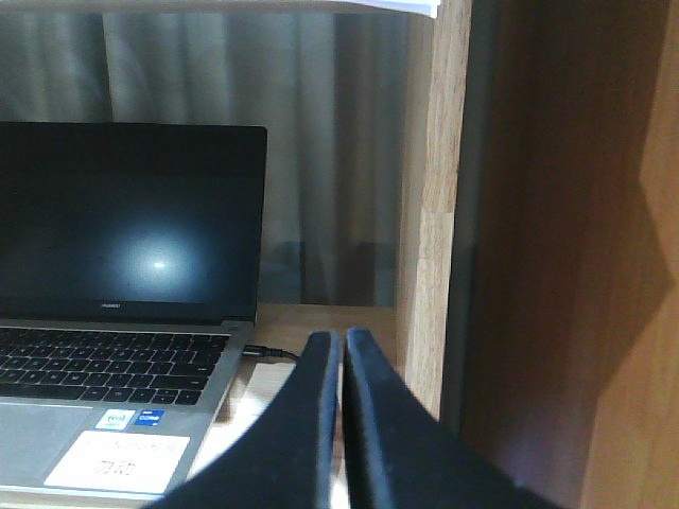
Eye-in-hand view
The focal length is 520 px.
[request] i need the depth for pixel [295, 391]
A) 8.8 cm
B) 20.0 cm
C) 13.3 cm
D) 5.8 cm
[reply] A
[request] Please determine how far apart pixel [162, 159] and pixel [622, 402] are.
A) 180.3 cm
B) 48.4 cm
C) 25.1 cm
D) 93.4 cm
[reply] B
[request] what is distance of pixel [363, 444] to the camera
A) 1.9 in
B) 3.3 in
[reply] B
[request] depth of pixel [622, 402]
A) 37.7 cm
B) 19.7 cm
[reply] A
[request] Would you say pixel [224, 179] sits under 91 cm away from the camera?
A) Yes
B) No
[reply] A
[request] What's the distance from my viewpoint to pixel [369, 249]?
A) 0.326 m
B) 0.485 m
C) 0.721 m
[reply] C
